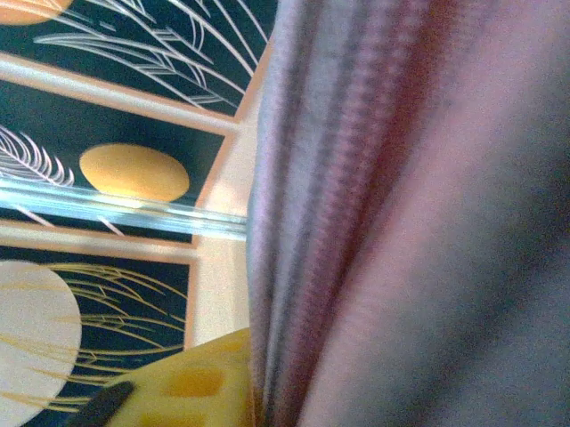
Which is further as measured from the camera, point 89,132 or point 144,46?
point 89,132

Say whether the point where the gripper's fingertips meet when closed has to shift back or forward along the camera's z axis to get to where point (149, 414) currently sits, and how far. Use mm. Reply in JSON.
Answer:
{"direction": "back", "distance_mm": 34}

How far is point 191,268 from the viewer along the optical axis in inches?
26.97

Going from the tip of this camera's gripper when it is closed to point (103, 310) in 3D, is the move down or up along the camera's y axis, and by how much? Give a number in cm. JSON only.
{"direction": "down", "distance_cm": 12.1}

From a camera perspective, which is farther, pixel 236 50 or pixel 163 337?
pixel 163 337

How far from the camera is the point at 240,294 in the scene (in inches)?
27.50

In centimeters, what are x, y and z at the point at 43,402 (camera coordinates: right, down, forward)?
(-34.5, 26.4, 49.7)

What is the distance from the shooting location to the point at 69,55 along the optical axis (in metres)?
0.412

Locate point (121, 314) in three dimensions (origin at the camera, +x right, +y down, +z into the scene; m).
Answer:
(-0.277, 0.165, 0.594)

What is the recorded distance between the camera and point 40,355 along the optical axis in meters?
0.521

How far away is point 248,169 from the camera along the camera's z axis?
2.014 feet

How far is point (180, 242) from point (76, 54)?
380 millimetres

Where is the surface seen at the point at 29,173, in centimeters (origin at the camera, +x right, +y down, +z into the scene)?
(-42.9, -7.4, 58.5)

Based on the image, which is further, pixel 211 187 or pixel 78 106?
pixel 211 187

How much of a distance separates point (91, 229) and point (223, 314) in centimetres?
28.9

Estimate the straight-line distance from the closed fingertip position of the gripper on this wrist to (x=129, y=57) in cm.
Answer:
43.9

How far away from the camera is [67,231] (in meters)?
0.618

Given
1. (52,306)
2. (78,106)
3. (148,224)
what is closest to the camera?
(78,106)

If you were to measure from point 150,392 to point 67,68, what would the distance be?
0.487 metres

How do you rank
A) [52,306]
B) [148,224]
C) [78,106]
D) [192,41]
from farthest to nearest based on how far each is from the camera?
[148,224] → [52,306] → [78,106] → [192,41]

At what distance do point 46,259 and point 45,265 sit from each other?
11 millimetres

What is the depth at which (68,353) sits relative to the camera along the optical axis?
0.536m

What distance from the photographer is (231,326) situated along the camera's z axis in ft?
2.159

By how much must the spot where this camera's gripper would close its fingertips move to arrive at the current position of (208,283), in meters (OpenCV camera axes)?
(-0.150, 0.094, 0.591)

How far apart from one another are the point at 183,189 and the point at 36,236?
257mm

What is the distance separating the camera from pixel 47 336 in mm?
535

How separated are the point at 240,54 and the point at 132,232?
1.342 feet
